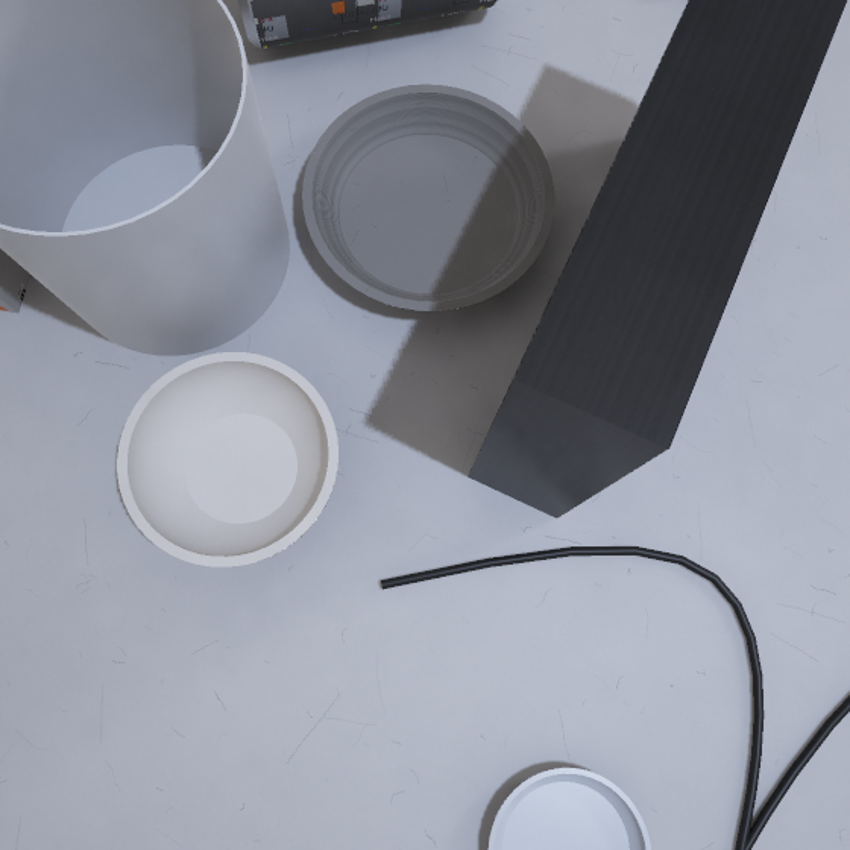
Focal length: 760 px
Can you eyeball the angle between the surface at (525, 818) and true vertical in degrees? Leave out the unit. 90
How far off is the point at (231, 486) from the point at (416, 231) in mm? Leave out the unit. 141
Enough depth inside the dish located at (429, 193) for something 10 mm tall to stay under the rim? Yes.
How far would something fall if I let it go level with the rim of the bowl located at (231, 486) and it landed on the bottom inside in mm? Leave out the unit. 25
